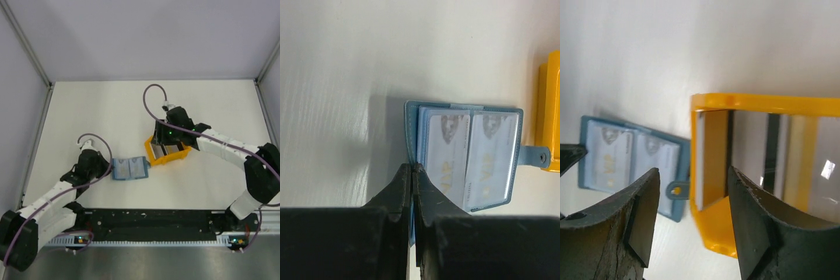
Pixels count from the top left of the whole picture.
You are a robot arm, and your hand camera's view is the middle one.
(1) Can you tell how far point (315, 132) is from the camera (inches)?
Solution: Around 5.4 in.
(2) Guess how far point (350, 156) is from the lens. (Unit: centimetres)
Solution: Roughly 15.3 cm from the viewpoint.
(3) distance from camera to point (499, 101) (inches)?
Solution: It's about 8.8 in away.
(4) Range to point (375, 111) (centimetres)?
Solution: 15.8 cm or so.
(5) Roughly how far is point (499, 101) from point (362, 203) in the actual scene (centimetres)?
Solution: Just about 15.8 cm.
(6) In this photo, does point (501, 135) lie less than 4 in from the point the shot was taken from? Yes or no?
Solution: No.
